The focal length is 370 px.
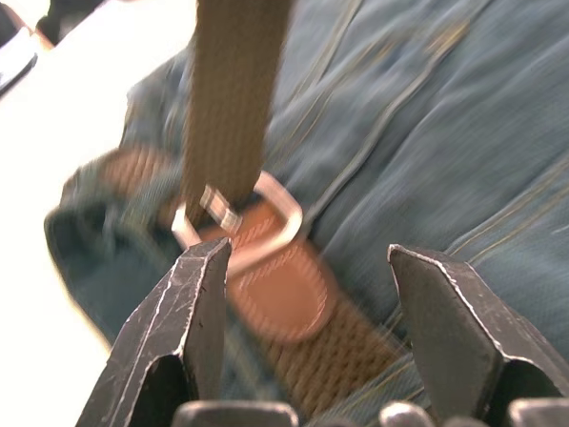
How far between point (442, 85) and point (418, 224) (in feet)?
0.265

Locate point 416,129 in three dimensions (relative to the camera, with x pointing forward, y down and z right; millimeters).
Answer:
(172, -39, 61)

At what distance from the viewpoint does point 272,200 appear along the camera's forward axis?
169mm

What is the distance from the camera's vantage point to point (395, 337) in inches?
4.75

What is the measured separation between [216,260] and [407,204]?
9.6cm

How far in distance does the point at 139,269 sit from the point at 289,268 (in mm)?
76

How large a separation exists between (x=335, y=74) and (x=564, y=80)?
117 millimetres

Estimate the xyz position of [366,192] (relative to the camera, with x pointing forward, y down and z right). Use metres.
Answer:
(0.163, -0.009, 0.036)

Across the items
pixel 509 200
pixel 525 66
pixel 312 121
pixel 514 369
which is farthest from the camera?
pixel 312 121

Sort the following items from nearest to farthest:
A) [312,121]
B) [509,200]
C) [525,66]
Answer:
[509,200] → [525,66] → [312,121]

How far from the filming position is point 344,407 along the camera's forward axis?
113 mm

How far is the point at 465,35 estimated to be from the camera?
0.194 m

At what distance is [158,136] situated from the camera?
230 millimetres

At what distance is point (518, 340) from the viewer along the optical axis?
0.061m

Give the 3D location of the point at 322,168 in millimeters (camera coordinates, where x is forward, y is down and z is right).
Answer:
(183, -22, 19)

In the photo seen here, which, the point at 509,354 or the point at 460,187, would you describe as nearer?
the point at 509,354

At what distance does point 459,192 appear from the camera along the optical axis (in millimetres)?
146

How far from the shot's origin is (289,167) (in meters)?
0.192

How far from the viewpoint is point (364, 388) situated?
0.371 ft

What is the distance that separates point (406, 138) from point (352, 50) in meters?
0.097

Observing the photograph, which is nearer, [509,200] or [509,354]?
[509,354]

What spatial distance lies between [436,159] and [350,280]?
65 millimetres

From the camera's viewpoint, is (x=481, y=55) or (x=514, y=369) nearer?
(x=514, y=369)
